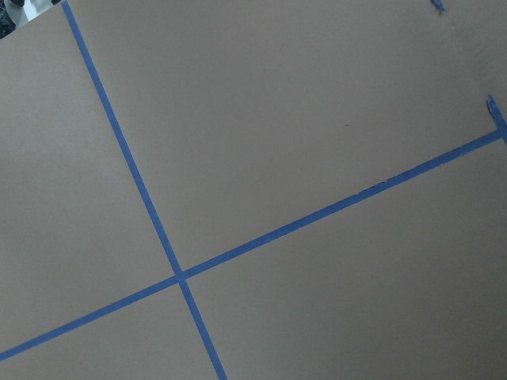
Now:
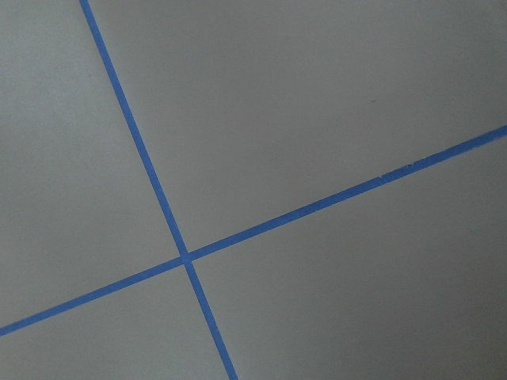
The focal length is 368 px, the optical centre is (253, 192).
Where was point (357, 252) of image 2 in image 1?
[339, 266]
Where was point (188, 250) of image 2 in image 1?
[182, 269]
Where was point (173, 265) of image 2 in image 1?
[168, 284]
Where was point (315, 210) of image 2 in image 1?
[299, 227]
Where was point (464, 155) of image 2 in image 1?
[433, 171]
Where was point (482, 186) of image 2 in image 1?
[451, 199]
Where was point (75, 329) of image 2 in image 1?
[78, 349]
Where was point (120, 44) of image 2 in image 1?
[115, 81]
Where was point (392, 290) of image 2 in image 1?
[374, 301]
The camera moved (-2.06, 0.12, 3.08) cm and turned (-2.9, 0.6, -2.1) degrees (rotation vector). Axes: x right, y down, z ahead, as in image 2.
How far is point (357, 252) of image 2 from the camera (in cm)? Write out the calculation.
Same point in image 1: (339, 266)
Lens distortion: small
Without the rotation = (339, 266) rotated by (2.9, -0.6, 2.1) degrees = (332, 250)
Shift in x = 332 - 357 = -25 px
Pixels from centre = 332 - 253 = 79 px
Depth = (focal length × move right - pixels from centre × move ahead) / shift = (368 × (-2.06) - 79 × 3.08) / (-25) = (-758.08 - 243.32) / (-25) = -1001.4 / (-25) = 40.1 cm
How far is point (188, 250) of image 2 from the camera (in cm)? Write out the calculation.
Same point in image 1: (182, 269)
Lens distortion: small
Without the rotation = (182, 269) rotated by (2.9, -0.6, 2.1) degrees = (176, 247)
Shift in x = 176 - 188 = -12 px
Pixels from centre = 176 - 253 = -77 px
Depth = (focal length × move right - pixels from centre × move ahead) / shift = (368 × (-2.06) - (-77) × 3.08) / (-12) = (-758.08 - (-237.16)) / (-12) = -520.92 / (-12) = 43.4 cm
